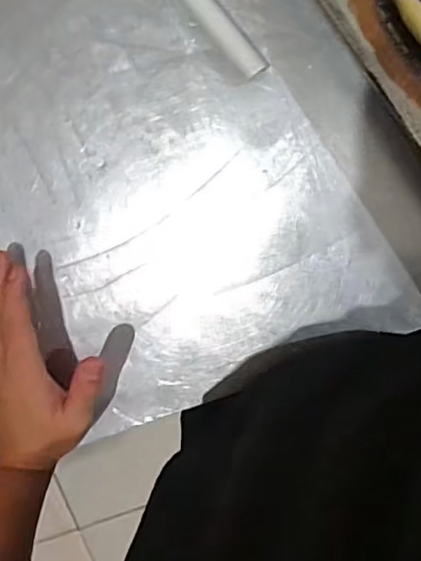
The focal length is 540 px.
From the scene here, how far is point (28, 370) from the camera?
1.374 feet

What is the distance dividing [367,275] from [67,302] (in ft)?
0.799

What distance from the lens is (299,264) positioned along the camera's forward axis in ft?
1.415

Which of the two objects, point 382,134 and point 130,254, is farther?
point 130,254

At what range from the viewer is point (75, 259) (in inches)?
17.67

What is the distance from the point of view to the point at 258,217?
428 millimetres

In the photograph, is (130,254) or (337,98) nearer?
(337,98)

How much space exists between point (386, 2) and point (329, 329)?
10.05 inches

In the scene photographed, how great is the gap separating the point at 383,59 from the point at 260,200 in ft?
0.463

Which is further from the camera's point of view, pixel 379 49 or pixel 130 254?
pixel 130 254

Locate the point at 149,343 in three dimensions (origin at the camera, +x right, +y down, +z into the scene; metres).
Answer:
(-0.049, 0.050, 0.460)

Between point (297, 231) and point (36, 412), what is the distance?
0.235 meters

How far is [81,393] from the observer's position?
413mm

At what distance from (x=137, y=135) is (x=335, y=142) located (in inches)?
6.03

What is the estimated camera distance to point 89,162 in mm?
427

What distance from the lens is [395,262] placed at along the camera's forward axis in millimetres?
417

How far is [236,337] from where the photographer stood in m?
0.451

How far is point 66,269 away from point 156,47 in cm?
19.1

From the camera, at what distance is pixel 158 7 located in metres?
0.392

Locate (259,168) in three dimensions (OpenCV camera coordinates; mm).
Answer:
(39, -88, 416)

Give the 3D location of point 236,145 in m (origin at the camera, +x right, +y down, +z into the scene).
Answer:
(0.020, -0.105, 0.413)
